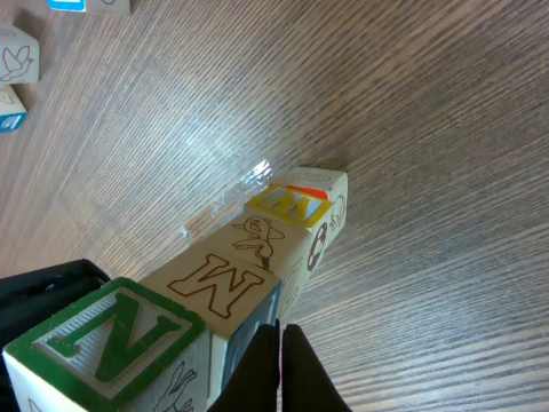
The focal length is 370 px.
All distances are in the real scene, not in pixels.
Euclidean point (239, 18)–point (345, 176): 0.09 m
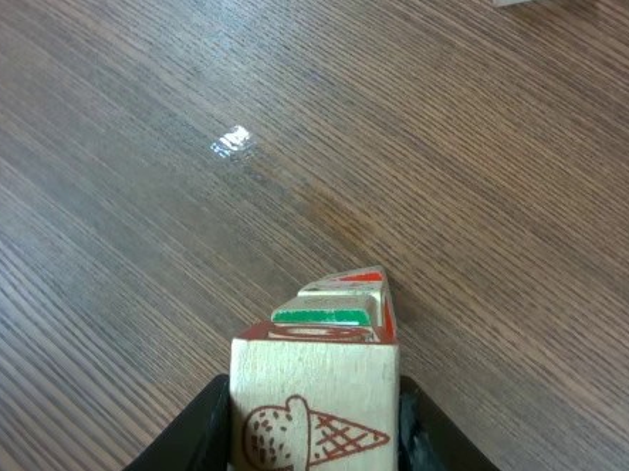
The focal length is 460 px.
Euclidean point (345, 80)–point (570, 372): 0.17 m
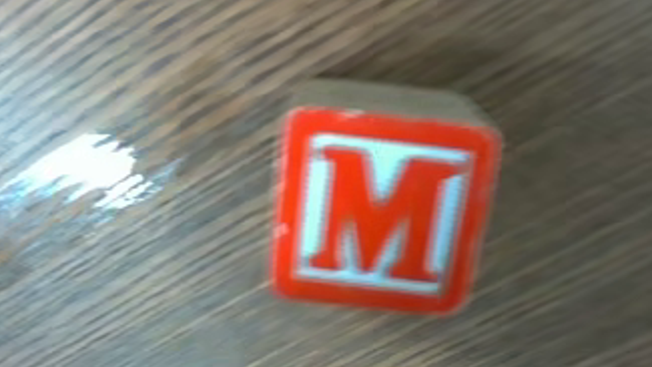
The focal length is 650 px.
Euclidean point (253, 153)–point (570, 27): 0.06 m
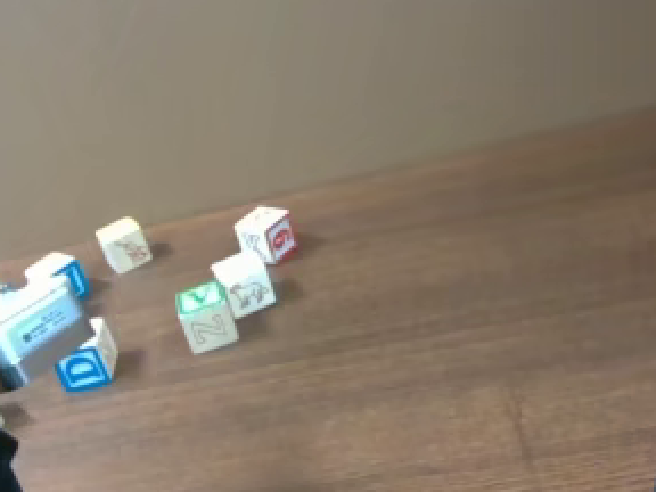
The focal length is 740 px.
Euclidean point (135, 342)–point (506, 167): 0.31 m
